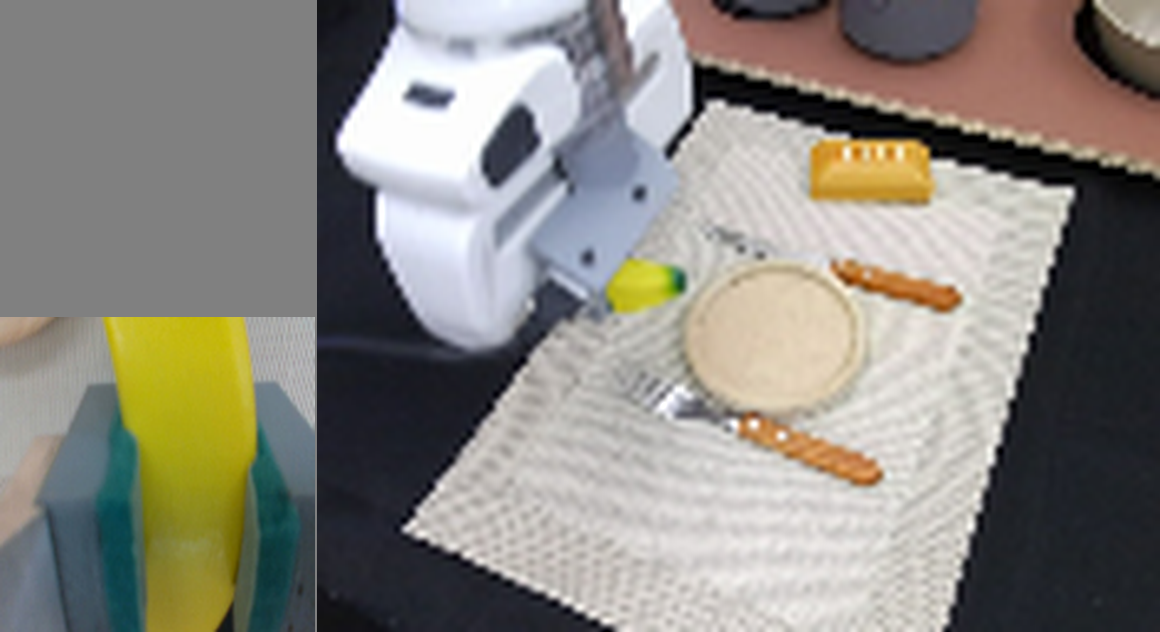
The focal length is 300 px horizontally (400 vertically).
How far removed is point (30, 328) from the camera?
0.529ft

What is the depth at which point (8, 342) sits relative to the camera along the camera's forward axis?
0.550 ft

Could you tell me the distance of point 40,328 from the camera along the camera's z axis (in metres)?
0.165
